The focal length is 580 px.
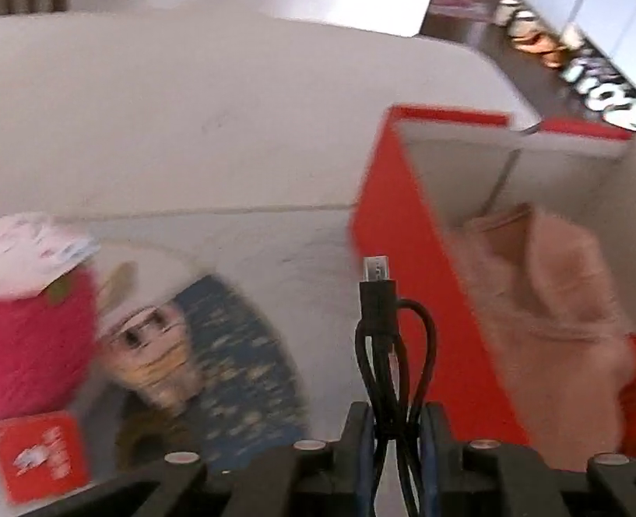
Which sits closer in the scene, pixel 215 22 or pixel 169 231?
pixel 169 231

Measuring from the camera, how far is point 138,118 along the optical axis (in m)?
0.449

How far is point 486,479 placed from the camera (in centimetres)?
9.3

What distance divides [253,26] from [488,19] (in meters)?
2.378

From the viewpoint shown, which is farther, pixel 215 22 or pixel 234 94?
pixel 215 22

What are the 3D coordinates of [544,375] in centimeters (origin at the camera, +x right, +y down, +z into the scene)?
(12.4, 6.5, 30.1)

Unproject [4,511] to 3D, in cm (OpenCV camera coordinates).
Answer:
(-16.1, 12.2, 24.1)

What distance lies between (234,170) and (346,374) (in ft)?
0.589

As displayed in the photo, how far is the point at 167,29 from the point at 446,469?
0.554 meters

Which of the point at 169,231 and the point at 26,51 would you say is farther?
the point at 26,51

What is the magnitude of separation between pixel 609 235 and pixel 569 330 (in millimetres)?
147

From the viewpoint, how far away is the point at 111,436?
28.2 cm

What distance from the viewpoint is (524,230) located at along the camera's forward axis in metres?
0.383

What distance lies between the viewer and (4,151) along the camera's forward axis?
40.0 cm

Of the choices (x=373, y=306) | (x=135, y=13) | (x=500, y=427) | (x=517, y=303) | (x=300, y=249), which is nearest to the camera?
(x=373, y=306)

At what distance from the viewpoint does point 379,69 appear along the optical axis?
0.566 metres

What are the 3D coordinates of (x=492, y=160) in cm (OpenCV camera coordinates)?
(11.6, -6.6, 37.5)

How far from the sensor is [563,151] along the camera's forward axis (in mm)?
378

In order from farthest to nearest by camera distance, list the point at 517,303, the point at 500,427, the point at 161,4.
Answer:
the point at 161,4, the point at 517,303, the point at 500,427

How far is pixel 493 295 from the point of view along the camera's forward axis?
34.9 centimetres

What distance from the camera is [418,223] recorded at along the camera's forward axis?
286 millimetres

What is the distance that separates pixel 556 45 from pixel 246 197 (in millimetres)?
2474

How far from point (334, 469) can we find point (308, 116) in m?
0.423
